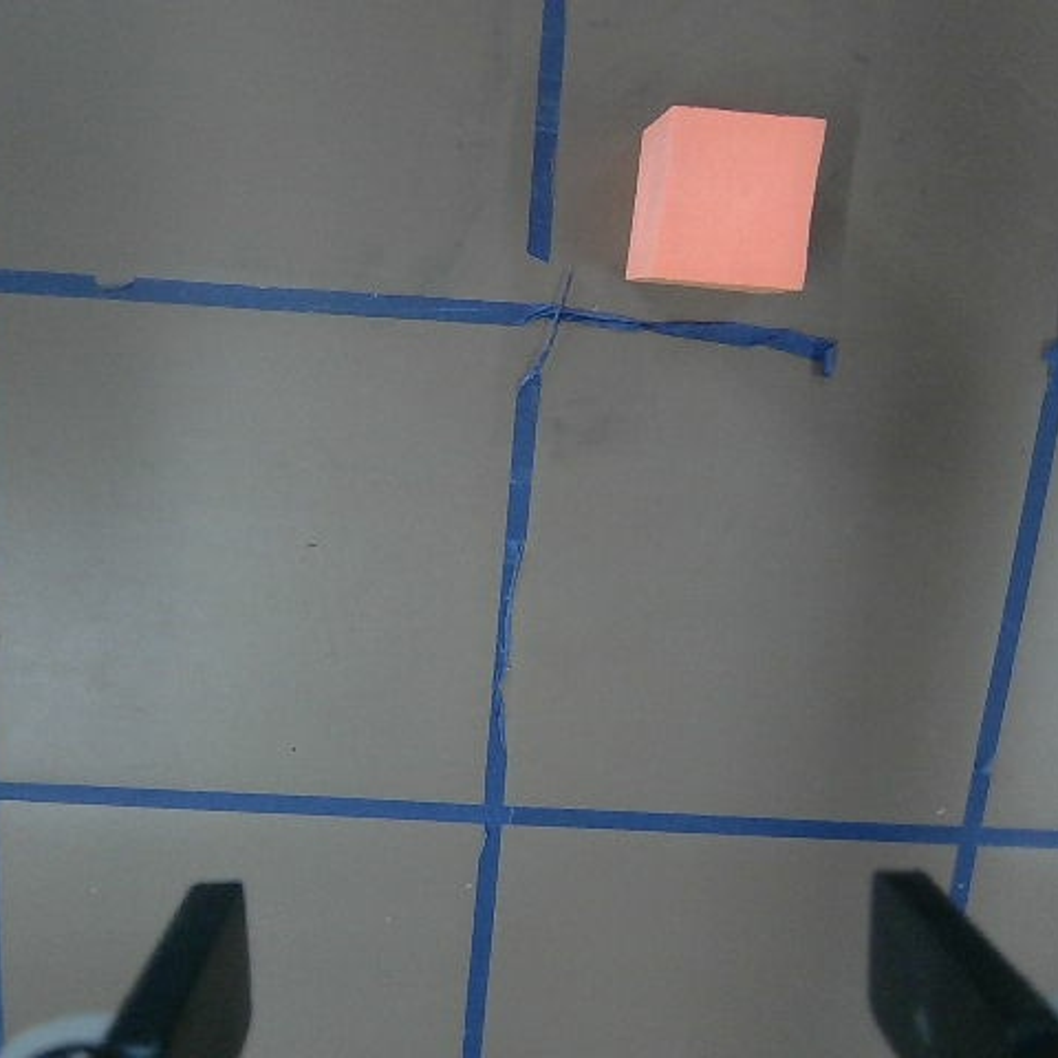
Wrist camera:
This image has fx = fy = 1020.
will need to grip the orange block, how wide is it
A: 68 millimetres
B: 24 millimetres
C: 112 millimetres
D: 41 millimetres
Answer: A
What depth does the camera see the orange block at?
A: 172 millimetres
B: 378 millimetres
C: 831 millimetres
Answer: B
